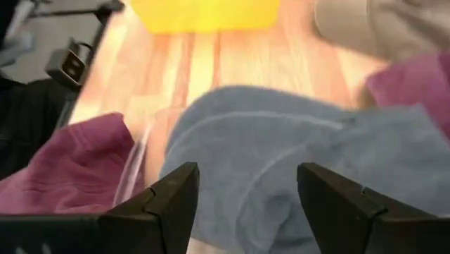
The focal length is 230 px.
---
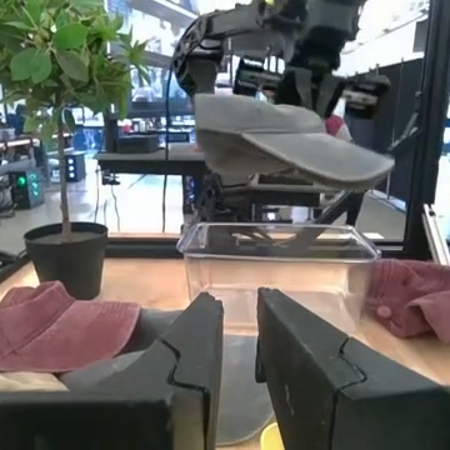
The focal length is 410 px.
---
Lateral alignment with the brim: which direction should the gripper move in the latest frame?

left

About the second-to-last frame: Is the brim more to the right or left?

right

